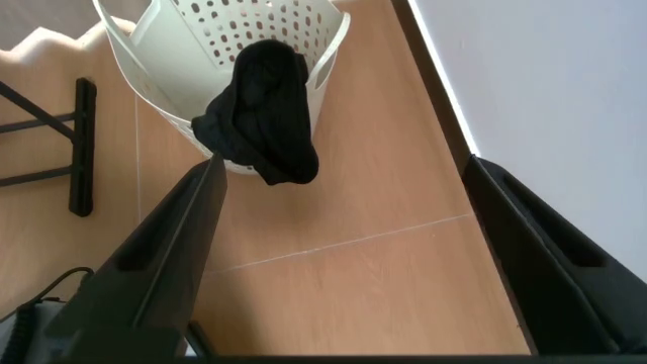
For the log: distance between point <526, 131> and point <127, 138>, in cm?
95 cm
Tell me if point <127, 138> is farther away than point <479, 97>.
Yes
Is the distance from the camera to point <526, 131> greater than the distance to point <86, 46>?
No
Find the distance between point <204, 305> and the camera. (in cm)
74 cm
If you stretched a string from point <479, 97> straight to point <86, 46>, how long would it be, in cm?
113 cm
Estimate the distance between the camera and point <525, 17>. (in cm)
56 cm
